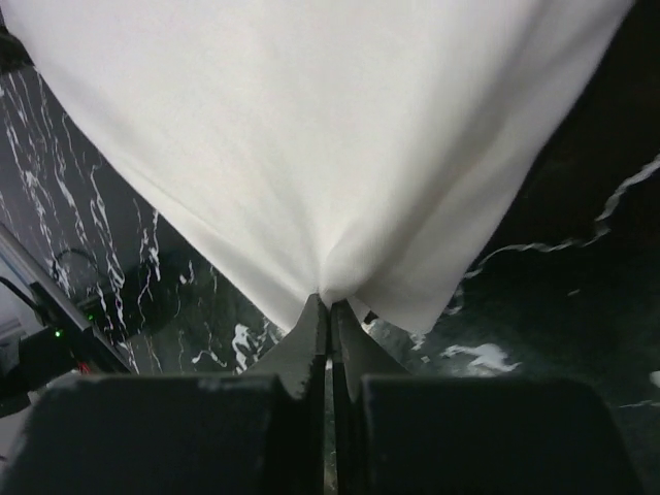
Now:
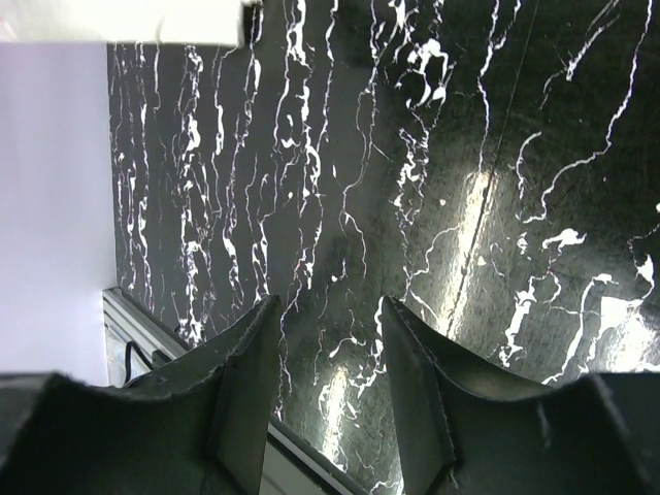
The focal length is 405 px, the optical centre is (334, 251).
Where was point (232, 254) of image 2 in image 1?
[72, 204]
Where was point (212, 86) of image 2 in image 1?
out of view
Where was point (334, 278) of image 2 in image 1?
[183, 280]
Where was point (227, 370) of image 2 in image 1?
on the gripper
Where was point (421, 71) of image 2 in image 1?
out of view
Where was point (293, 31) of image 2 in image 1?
out of view
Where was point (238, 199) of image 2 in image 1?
[59, 132]
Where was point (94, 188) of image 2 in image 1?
out of view
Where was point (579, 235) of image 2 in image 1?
[506, 360]
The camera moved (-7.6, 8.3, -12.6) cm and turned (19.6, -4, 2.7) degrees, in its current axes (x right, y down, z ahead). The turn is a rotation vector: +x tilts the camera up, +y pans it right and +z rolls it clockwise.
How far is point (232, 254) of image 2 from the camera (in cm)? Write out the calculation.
Match in image 1: (72, 204)
Lens distortion: small
Corrected for the turn = (72, 204) rotated by (-19.6, 4, -2.7) degrees = (106, 355)
Disparity in x = 106 − 232 = -126 px
Pixels from centre = 106 − 334 = -228 px
Depth = (focal length × move right − pixels from centre × move ahead) ÷ disparity = (405 × (-7.6) − (-228) × (-12.6)) ÷ (-126) = (-3078 − 2872.8) ÷ (-126) = -5950.8 ÷ (-126) = 47.2 cm
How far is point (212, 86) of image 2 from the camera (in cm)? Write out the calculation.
Match in image 1: out of view, so can't triangulate
Estimated depth ≈ 43.4 cm
